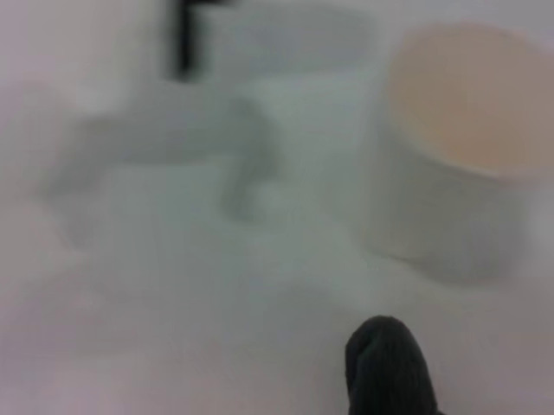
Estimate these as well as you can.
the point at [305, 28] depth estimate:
33.2cm
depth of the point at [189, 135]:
27.8cm
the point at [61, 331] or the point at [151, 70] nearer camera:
the point at [61, 331]
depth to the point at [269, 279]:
24.2cm
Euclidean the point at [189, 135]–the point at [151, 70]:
5.0cm
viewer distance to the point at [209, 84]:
29.7cm
